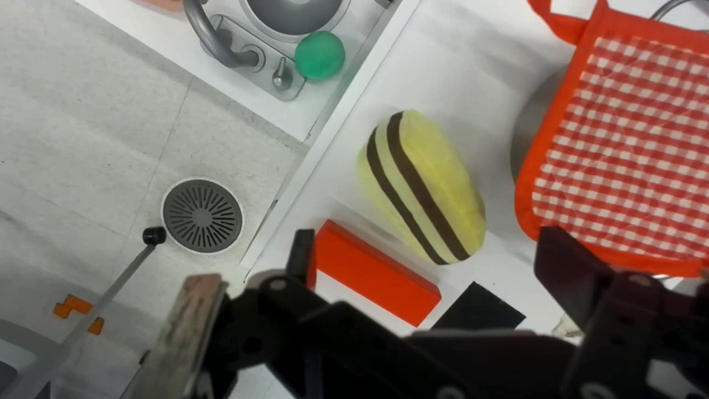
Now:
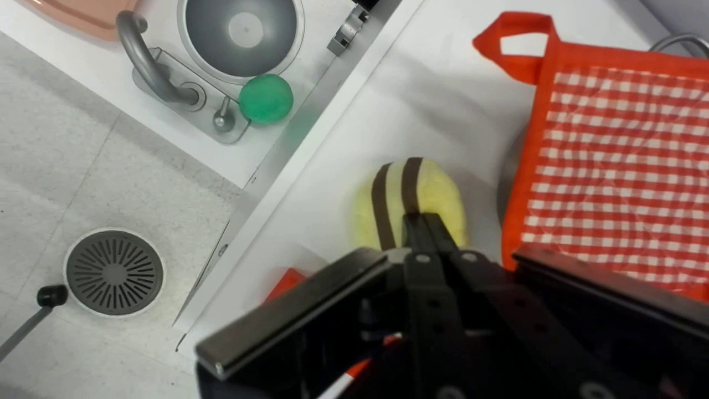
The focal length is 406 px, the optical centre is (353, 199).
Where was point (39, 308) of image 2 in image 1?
[145, 246]
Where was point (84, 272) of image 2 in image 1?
[177, 216]
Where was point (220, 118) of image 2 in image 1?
[278, 78]
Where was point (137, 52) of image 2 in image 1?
[199, 23]
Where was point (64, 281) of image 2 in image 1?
[162, 223]
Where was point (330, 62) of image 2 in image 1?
[380, 13]
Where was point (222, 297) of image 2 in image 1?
[275, 246]
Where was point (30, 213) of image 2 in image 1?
[130, 165]
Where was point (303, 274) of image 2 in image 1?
[338, 224]
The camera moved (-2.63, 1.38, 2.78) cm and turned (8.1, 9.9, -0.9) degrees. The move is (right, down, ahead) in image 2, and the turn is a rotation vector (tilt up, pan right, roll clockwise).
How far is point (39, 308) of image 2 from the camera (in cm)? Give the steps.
Match in image 1: (145, 246)
Lens distortion: small
With the camera's turn undone = (145, 246) rotated by (-8.1, -9.9, 0.9) degrees = (37, 310)
Parallax in x = 37 - 39 = -2 px, too small to triangulate
Depth by eye: about 104.8 cm
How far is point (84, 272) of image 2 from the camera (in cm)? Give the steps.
Match in image 1: (177, 216)
Lens distortion: small
With the camera's turn undone = (177, 216) rotated by (-8.1, -9.9, 0.9) degrees = (81, 275)
Parallax in x = 81 - 84 = -3 px, too small to triangulate
Depth by eye: about 101.9 cm
